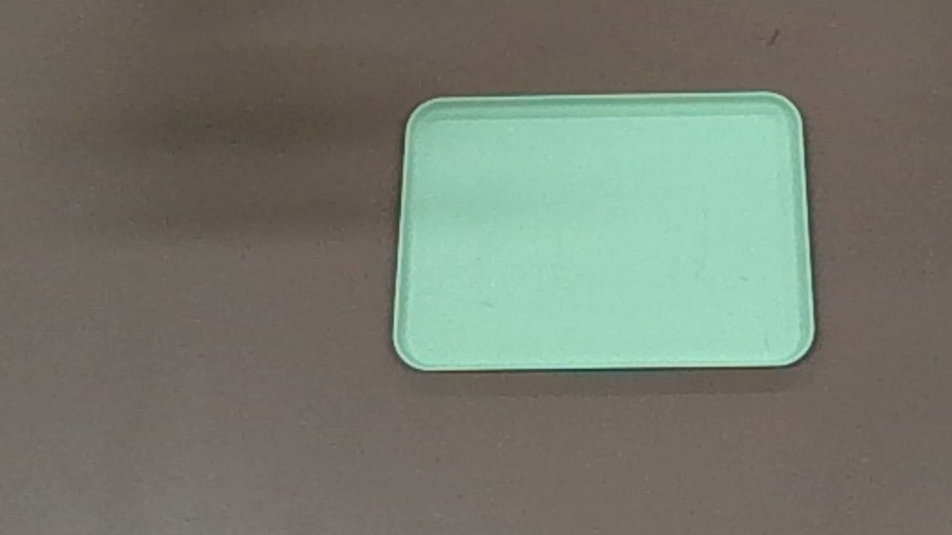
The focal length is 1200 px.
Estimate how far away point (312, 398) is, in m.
1.085
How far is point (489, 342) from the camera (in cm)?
109.9
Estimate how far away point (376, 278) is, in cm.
112.4
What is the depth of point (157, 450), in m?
1.072
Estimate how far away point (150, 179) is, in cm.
116.7
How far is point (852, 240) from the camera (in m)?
1.127
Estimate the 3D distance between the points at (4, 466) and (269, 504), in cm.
24.2
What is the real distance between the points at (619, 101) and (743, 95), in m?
0.122
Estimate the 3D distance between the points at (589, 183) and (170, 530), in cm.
48.3
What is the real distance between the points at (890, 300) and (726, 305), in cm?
15.1
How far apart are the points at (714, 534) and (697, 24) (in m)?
0.495
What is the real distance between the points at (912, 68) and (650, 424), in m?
0.437
